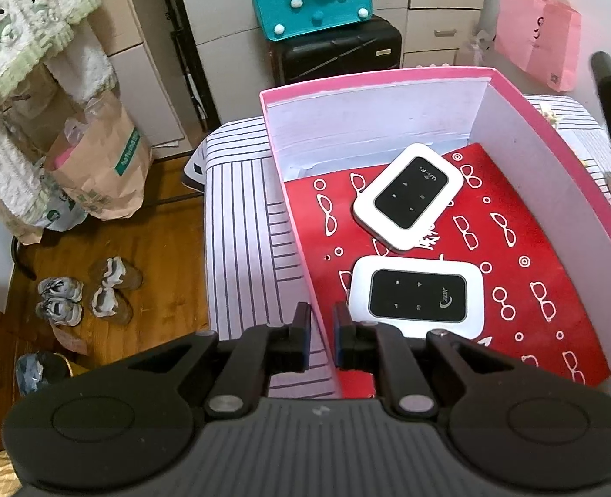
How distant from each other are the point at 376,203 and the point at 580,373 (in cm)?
21.6

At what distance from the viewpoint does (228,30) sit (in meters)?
0.775

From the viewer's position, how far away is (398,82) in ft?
0.717

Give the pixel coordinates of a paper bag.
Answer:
[97,169]

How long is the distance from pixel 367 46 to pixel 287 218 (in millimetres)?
701

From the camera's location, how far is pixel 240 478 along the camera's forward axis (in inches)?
1.71

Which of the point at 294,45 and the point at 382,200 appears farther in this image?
the point at 294,45

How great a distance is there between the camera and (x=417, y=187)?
25.1 centimetres

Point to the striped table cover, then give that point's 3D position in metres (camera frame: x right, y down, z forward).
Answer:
[240,234], at (-0.054, -0.011, 0.269)

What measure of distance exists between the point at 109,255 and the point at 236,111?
2.340ft

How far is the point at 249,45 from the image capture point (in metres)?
0.837

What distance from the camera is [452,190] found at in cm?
24.9

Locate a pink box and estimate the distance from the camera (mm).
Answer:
(380, 79), 214 mm

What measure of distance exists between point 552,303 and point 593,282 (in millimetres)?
39

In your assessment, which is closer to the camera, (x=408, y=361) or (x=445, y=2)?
(x=408, y=361)

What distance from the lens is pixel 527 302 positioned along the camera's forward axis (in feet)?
0.663

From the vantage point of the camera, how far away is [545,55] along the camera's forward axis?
0.622 meters

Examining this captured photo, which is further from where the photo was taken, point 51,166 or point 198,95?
point 198,95

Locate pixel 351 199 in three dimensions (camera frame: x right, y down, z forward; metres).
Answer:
(0.038, -0.040, 0.263)

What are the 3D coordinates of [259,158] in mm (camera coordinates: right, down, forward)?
(-46, -89, 311)
